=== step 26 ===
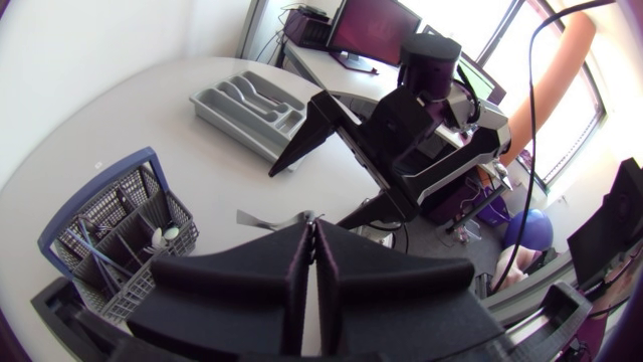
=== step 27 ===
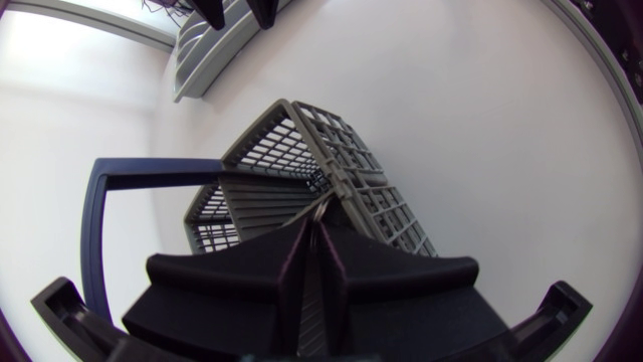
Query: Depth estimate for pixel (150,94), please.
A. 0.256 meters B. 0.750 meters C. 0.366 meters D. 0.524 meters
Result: B.
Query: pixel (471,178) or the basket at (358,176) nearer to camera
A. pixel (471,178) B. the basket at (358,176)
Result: B.
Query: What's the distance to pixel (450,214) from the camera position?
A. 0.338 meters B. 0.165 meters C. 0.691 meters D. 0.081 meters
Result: B.
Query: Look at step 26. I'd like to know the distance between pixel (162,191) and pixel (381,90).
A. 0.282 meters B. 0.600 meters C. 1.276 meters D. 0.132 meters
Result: C.
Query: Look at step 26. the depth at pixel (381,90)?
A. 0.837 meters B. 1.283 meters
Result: B.
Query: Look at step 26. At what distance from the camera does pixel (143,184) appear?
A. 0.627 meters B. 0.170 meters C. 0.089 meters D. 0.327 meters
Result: D.
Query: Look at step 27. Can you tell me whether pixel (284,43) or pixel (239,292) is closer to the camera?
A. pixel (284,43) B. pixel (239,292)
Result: B.
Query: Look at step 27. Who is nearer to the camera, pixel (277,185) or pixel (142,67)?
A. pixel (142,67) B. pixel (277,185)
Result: B.
